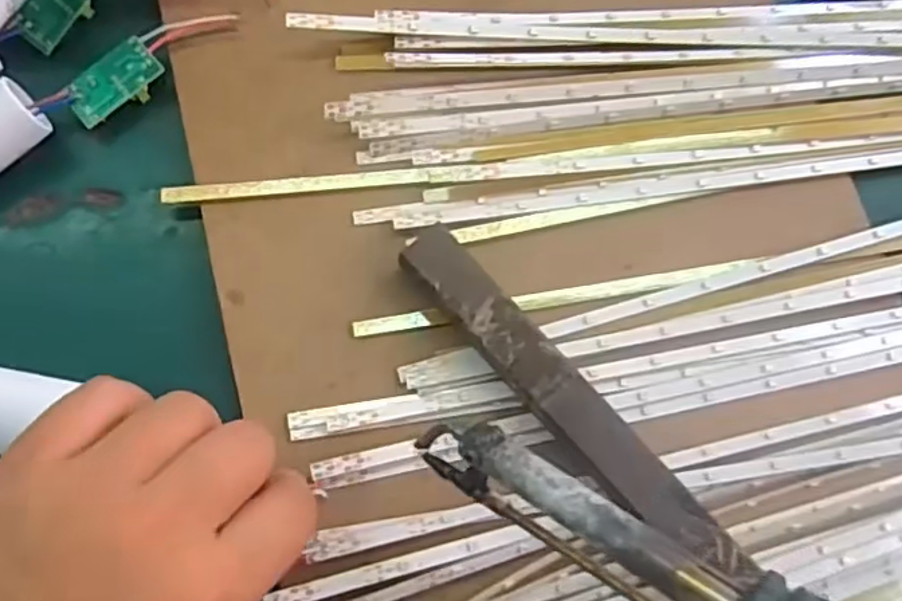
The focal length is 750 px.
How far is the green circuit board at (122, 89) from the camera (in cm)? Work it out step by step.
Edge pixels: (74, 116), (156, 54)
Actual size ≈ 4.2 cm
Size in pixels = √((156 − 74)² + (116 − 54)²) = 103 px
Depth = focal length × actual size / size in pixels = 750 × 4.2 / 103 = 30.6 cm
